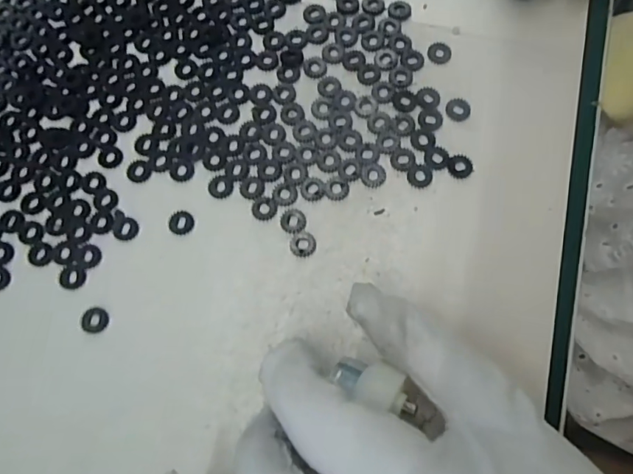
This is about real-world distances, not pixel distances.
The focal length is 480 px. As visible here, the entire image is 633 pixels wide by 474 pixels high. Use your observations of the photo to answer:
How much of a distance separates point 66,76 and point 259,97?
91mm

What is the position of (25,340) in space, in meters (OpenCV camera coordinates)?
(-0.116, 0.042, 0.203)

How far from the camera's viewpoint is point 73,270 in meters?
0.209

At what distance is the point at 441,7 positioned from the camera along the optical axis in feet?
0.725

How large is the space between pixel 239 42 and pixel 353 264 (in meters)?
0.119

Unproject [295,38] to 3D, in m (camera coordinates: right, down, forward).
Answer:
(-0.010, -0.093, 0.225)

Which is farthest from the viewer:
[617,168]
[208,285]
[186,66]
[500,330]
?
[617,168]

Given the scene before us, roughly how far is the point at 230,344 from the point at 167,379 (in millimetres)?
28

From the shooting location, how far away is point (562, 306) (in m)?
0.183

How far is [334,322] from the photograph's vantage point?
191 mm

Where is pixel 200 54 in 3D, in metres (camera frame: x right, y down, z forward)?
(-0.053, -0.086, 0.229)

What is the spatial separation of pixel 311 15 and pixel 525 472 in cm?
20.7

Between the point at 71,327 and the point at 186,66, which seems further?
the point at 186,66

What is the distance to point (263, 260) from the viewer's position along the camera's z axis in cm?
20.0

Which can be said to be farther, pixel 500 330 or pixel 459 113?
pixel 459 113

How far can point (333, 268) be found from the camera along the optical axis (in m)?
0.198

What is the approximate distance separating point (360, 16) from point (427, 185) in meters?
0.089

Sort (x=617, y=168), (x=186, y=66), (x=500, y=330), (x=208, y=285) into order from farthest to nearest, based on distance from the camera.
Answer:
(x=617, y=168) > (x=186, y=66) > (x=208, y=285) > (x=500, y=330)

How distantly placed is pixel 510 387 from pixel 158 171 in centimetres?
16.7

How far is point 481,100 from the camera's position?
20.6cm

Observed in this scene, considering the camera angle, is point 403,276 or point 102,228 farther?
point 102,228

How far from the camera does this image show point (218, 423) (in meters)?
0.186

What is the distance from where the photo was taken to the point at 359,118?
0.210 meters
